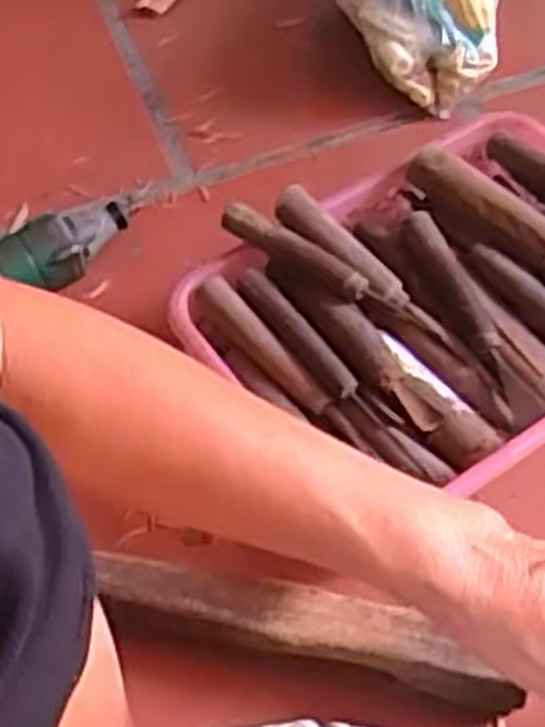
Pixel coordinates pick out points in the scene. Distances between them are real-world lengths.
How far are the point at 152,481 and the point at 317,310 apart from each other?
0.285m

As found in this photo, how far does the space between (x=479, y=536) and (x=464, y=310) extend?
0.996ft

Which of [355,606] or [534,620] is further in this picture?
[355,606]

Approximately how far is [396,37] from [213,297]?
334mm

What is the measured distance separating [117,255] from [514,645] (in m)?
0.505

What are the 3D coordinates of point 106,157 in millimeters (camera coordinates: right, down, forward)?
(-145, -181, 874)

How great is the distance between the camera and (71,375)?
0.378 metres

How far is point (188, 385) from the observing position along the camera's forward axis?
39.5 centimetres

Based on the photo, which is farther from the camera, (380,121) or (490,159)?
(380,121)

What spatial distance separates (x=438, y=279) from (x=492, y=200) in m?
0.068

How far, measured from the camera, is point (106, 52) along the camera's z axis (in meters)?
0.953

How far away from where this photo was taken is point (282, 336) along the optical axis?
646mm

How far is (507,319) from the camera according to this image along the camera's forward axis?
2.178 feet

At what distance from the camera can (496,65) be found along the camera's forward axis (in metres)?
0.871

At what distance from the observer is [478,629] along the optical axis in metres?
0.373

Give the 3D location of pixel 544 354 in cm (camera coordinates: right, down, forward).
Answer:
(17.6, -0.6, 64.8)

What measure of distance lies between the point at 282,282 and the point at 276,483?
0.314 meters

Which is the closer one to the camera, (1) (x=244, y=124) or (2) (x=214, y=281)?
(2) (x=214, y=281)

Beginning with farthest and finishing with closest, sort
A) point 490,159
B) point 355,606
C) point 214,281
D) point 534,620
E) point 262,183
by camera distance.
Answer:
point 262,183 > point 490,159 > point 214,281 > point 355,606 > point 534,620

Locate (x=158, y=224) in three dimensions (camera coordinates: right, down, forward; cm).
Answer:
(-9.2, -11.3, 81.2)

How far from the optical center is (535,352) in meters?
0.647

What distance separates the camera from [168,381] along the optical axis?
1.282 feet

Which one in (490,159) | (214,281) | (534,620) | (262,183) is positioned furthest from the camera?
(262,183)
